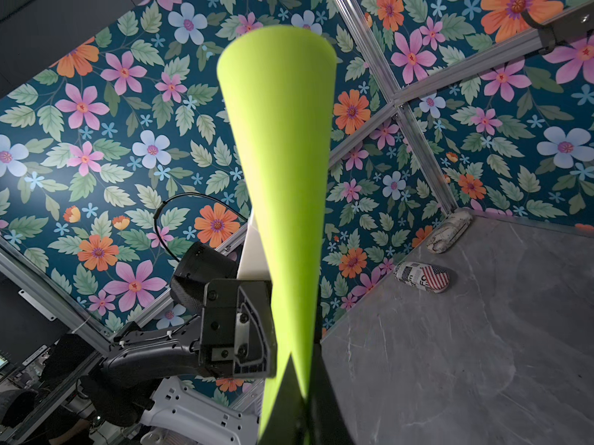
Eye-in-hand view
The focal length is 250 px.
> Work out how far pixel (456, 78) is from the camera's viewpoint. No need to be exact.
21 inches
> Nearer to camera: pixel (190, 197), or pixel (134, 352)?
Pixel (134, 352)
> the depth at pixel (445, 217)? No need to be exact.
35 inches
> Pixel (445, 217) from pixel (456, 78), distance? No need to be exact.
19 inches
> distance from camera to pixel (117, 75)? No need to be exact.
23 inches
